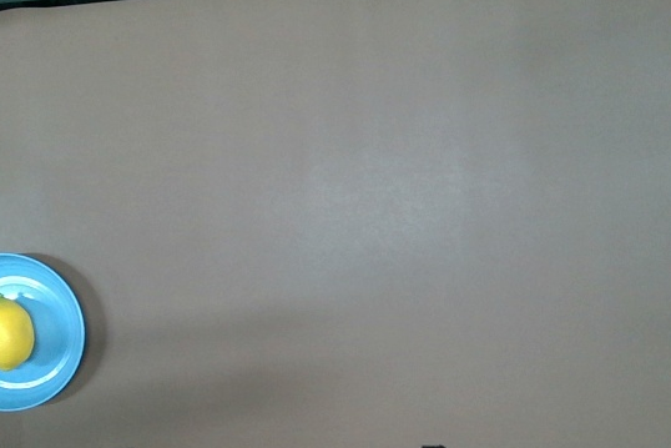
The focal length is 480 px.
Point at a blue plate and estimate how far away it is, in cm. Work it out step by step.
Pixel: (23, 278)
Endpoints: (4, 253), (4, 409)
Span in the image = 409 - 253 = 156 px
True span ≈ 19.5 cm
Distance from the camera = focal length × true span / span in the image = 480 × 19.5 / 156 = 60.0 cm
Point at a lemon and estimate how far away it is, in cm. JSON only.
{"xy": [3, 332], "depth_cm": 55.7}
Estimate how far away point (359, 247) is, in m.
0.614
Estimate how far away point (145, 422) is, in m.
0.624
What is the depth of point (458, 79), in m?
0.603
